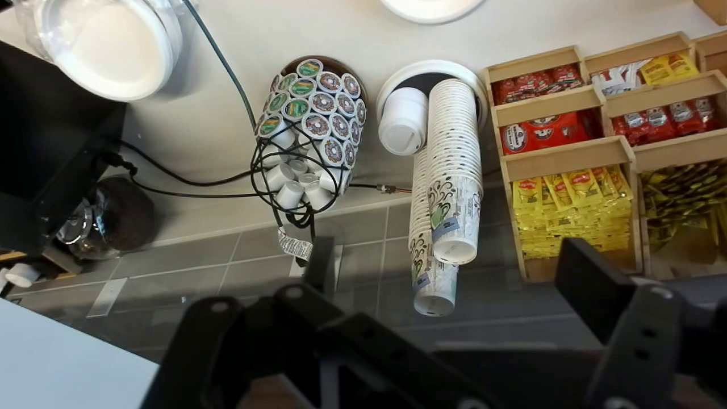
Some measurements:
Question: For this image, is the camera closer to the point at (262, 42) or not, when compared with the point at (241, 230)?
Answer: yes

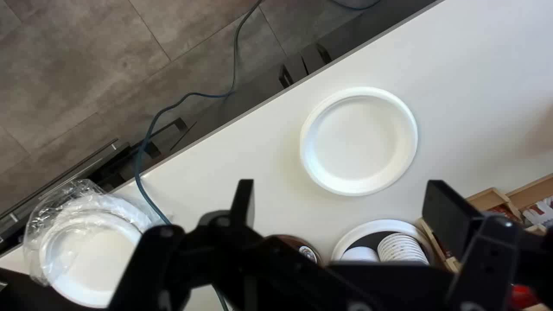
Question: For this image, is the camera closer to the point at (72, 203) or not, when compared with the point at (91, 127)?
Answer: yes

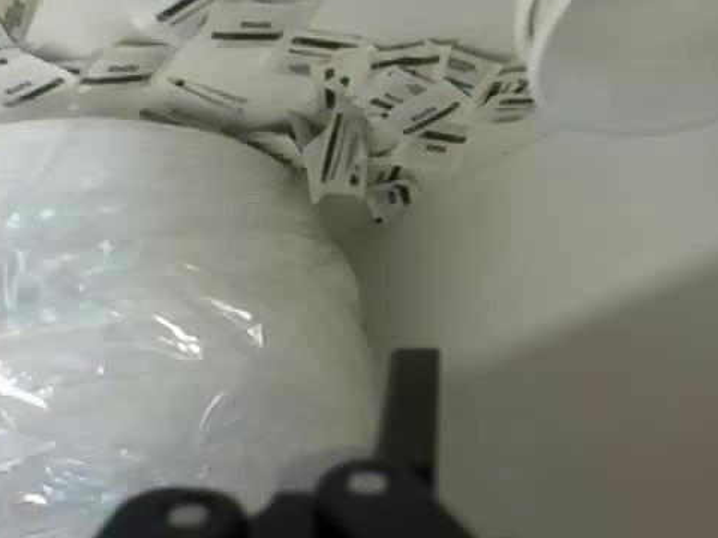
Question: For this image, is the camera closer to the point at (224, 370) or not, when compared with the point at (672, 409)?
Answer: yes

